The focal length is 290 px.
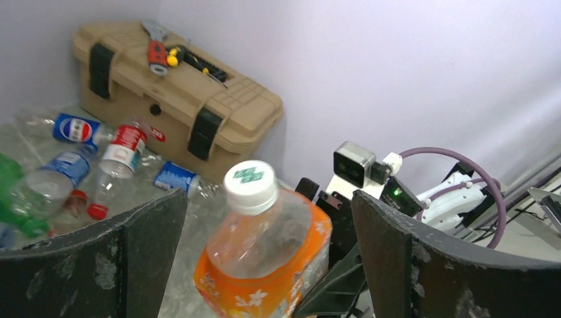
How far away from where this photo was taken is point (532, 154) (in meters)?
0.63

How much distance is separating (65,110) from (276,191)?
72.2cm

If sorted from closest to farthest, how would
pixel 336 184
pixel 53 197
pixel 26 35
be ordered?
pixel 336 184 < pixel 53 197 < pixel 26 35

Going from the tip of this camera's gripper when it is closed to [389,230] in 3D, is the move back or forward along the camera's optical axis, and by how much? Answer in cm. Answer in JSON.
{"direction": "back", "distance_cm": 5.3}

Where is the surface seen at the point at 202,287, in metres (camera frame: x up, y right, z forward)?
(-0.084, -0.051, 0.189)

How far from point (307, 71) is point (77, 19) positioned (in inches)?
20.32

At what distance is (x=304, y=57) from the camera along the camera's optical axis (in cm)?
70.1

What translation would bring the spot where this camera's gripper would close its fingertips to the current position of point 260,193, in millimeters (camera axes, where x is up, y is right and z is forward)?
(-1, -5, 12)

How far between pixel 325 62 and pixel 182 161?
16.35 inches

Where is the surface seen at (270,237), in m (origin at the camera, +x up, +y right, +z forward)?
(-0.047, -0.006, 0.177)

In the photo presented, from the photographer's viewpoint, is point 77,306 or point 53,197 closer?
point 77,306

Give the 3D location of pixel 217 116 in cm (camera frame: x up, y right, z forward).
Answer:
(8.6, -12.3, 56.2)

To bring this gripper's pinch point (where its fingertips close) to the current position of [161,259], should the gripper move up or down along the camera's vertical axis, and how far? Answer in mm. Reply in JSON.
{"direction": "down", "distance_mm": 23}

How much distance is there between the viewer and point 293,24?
0.68m

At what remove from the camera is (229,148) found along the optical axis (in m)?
0.57

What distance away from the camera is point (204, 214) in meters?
0.63

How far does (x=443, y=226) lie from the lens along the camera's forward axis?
1.670 ft

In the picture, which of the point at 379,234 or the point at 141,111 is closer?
the point at 379,234

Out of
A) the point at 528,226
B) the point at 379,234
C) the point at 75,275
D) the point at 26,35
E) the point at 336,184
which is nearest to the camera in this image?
the point at 75,275

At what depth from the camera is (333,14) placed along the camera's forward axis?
2.090ft

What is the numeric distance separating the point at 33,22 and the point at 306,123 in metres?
0.61

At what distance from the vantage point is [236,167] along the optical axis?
172 millimetres

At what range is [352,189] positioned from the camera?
32.3 centimetres

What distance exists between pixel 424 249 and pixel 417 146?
2.288 ft

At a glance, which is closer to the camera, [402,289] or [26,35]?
[402,289]

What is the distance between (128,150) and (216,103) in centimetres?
19.7

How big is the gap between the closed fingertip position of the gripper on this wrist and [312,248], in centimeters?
6.6
